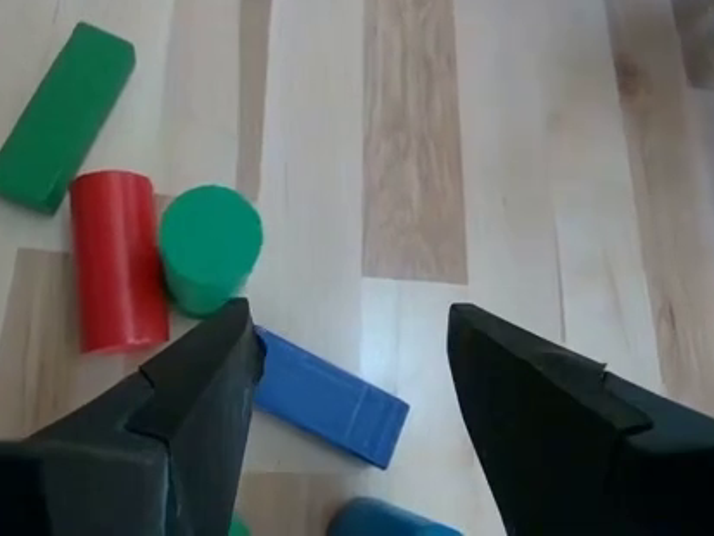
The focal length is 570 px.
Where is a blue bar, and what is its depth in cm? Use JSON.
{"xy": [329, 395], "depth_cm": 19.6}
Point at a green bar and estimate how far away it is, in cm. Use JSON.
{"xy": [61, 118], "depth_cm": 20.9}
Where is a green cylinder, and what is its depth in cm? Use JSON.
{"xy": [208, 248], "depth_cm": 15.8}
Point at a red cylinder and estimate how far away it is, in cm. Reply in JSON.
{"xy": [114, 256], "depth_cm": 18.4}
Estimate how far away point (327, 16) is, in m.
0.261
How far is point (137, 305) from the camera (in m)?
0.183
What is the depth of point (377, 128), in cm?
24.8
